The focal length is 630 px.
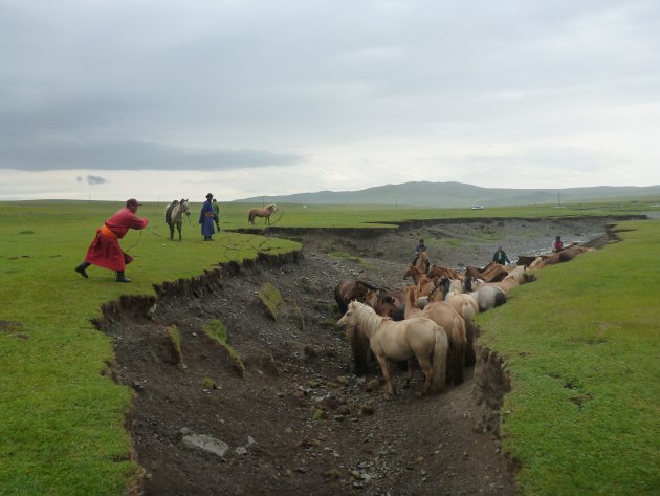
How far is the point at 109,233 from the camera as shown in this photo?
1421 centimetres

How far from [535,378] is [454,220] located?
155 ft

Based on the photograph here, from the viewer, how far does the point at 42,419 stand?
7297 millimetres

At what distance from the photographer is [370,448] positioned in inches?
408

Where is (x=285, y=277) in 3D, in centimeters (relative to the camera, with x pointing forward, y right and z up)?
(2475, -175, -115)

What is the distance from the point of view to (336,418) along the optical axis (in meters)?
11.8

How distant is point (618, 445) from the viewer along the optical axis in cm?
686

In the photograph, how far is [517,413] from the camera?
7949 mm

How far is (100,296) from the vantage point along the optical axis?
43.1 ft

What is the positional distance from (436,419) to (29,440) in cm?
646

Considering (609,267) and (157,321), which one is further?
(609,267)

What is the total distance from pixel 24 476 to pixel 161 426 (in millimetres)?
2881

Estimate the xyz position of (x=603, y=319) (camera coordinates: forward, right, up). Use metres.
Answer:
(11.76, 5.10, -1.33)

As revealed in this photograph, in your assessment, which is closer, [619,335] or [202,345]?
[619,335]

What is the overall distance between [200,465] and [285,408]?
13.3 feet

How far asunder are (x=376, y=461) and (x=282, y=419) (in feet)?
7.76

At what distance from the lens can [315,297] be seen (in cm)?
2381

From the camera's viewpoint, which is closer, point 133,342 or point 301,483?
point 301,483

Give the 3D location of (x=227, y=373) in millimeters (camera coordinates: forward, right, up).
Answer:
(13047, -2111, -2598)

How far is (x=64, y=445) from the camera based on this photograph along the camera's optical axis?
22.5 feet

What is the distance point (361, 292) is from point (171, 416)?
11.4 meters

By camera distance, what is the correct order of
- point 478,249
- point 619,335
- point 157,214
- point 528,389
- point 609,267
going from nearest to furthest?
1. point 528,389
2. point 619,335
3. point 609,267
4. point 478,249
5. point 157,214

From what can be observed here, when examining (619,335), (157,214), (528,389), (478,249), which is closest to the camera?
(528,389)
